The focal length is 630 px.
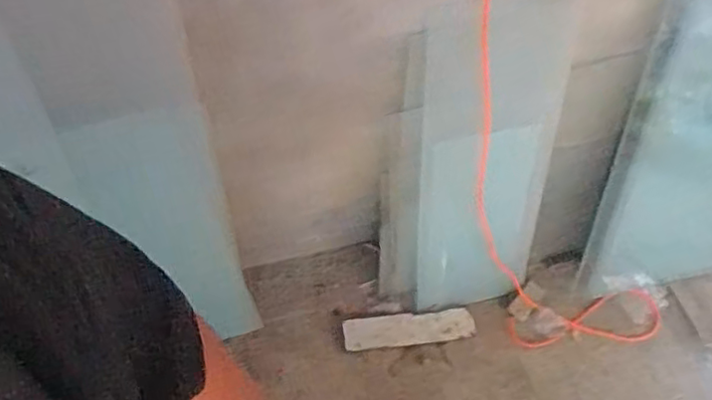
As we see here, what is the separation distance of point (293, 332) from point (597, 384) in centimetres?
77.8

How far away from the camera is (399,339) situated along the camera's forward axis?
1641 mm

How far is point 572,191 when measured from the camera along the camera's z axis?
67.19 inches

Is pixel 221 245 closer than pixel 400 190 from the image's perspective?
Yes

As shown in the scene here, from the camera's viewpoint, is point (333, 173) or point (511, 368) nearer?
point (333, 173)

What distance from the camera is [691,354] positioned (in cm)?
164.2

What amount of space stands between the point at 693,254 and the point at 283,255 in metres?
1.335

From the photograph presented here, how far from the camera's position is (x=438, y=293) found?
1.636m

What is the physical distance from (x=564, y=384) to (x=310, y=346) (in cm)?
64.6

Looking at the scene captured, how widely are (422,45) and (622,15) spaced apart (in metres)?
0.438

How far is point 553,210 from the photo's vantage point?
5.761 ft

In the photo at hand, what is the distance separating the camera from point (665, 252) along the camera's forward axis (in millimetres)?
2111

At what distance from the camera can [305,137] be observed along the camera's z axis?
1293mm

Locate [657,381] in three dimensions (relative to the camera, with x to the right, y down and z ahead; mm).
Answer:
(762, 458, 1602)

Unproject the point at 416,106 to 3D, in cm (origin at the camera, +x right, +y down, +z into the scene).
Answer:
(12.0, -18.5, 126.6)

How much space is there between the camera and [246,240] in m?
1.593

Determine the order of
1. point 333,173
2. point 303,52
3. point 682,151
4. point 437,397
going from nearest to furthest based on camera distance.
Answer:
point 303,52
point 333,173
point 437,397
point 682,151

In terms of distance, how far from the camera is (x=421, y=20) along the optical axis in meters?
1.109

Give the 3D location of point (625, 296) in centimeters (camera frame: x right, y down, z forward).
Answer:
(72.6, 25.8, 170.6)

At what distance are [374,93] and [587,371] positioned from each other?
0.921 metres

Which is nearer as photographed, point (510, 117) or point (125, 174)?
point (125, 174)

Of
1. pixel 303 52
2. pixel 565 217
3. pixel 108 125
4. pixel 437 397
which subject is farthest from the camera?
pixel 565 217

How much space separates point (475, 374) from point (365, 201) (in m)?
0.525
